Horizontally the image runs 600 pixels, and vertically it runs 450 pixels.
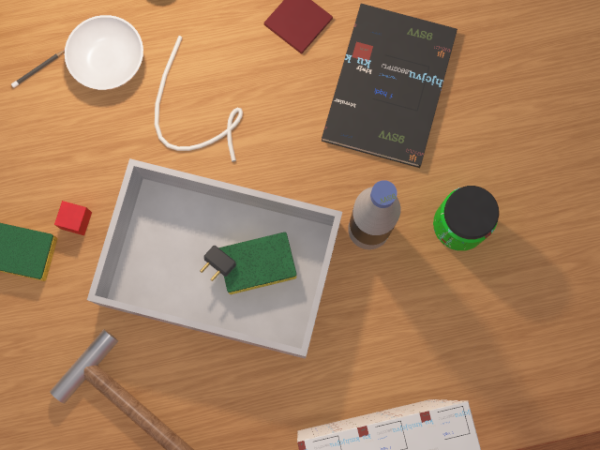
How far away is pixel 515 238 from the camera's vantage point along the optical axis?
1.249m

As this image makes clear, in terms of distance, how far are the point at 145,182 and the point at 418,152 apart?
396mm

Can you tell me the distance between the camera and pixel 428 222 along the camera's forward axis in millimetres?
1253

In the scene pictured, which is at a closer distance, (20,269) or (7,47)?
(20,269)

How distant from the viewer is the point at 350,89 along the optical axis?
127.5 centimetres

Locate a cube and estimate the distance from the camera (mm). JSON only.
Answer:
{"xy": [73, 217], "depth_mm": 1218}

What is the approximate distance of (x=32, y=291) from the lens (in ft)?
4.050

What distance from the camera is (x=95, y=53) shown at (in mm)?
1297

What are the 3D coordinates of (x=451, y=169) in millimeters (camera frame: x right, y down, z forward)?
(220, -81, 1268)

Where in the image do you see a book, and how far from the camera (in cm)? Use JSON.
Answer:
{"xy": [389, 85], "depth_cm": 127.6}

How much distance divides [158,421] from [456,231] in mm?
475

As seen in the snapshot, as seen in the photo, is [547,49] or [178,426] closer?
[178,426]

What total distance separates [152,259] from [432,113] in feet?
1.493

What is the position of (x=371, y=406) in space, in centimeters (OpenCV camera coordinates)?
(9.9, 25.0, 120.4)

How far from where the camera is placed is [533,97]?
4.229 feet

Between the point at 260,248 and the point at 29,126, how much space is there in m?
0.392

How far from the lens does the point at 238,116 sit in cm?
127.6

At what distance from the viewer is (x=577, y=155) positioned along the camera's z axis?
127.2 cm
